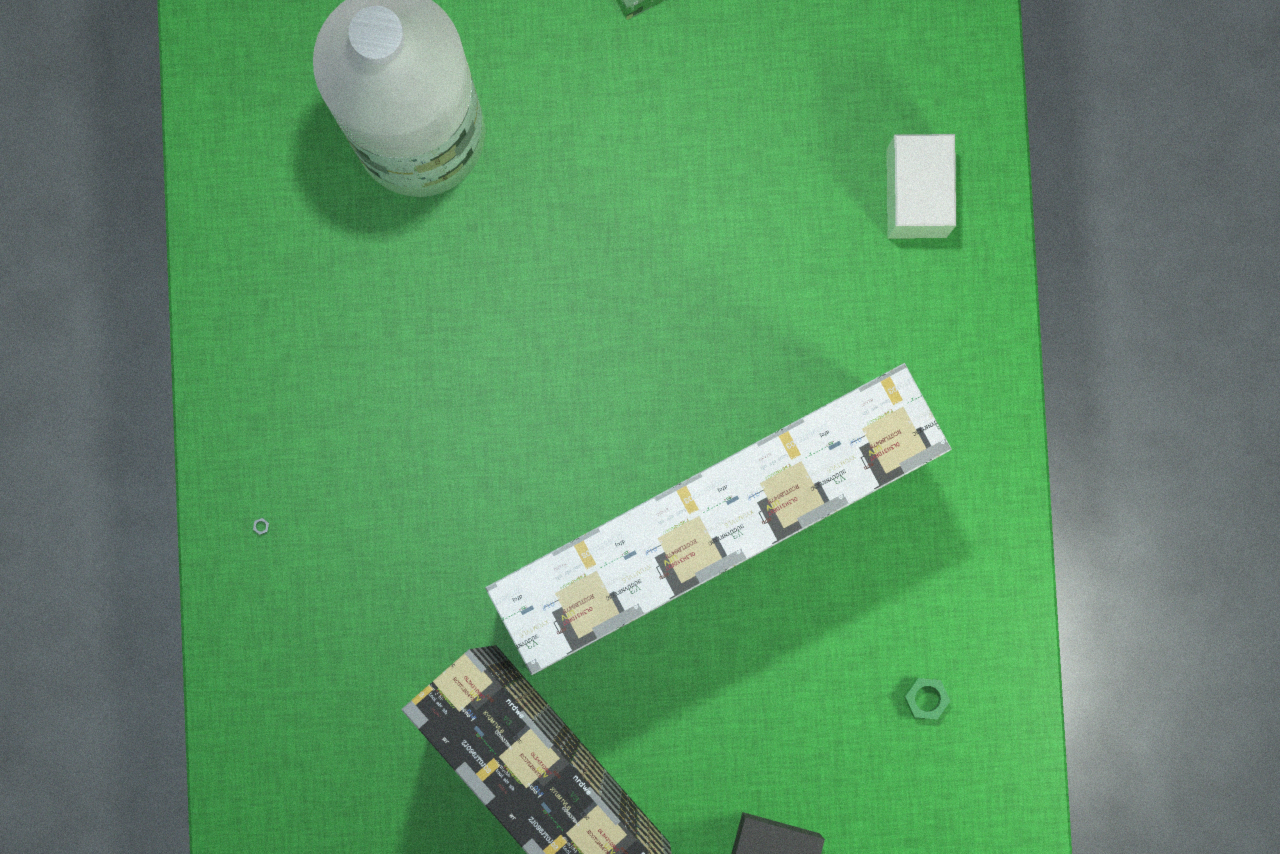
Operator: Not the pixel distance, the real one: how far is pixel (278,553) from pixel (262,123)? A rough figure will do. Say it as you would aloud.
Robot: one foot
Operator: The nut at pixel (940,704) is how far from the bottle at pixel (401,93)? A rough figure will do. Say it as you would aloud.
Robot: two feet
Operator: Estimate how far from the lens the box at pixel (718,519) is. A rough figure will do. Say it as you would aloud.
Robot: five feet
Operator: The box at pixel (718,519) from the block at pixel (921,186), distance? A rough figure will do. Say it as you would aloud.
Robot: one foot
